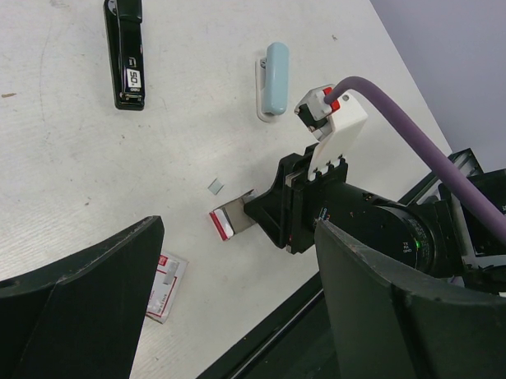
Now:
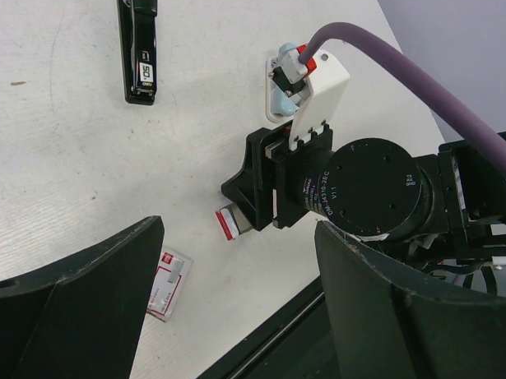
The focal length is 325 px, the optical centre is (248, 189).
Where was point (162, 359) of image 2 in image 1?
[161, 361]
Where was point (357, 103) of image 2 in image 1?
hidden
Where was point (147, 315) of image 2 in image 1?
[146, 315]
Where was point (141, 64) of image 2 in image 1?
[128, 70]
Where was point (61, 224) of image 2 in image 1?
[55, 230]
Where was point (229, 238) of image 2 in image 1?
[224, 239]
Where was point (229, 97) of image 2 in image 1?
[220, 99]
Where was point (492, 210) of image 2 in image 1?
moved
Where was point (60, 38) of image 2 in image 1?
[48, 49]
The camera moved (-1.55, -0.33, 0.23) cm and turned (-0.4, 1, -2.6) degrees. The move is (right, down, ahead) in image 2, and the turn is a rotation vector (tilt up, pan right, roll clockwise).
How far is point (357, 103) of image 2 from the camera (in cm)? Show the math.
Same point in image 1: hidden, so can't triangulate
Depth: about 57.5 cm
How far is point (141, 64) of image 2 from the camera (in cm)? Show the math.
Same point in image 1: (128, 70)
Lens distortion: small
Corrected for the turn = (128, 70) rotated by (0.4, -1, 2.6) degrees = (127, 61)
Parallax in x = 127 - 141 = -14 px
Pixels from centre = 127 - 248 = -121 px
Depth = (focal length * move right - pixels from centre * move ahead) / parallax = (325 * (-1.55) - (-121) * 0.23) / (-14) = (-503.75 - (-27.83)) / (-14) = -475.92 / (-14) = 34.0 cm
